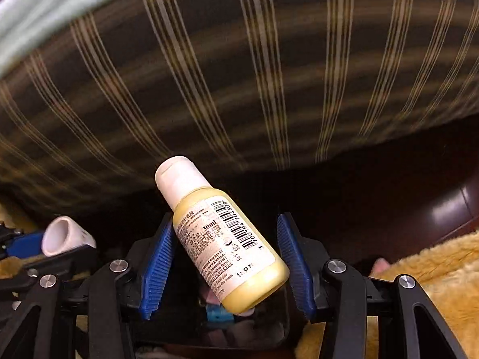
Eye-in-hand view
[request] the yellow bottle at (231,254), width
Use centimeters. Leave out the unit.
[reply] 2.8
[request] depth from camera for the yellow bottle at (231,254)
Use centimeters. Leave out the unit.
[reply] 8.9
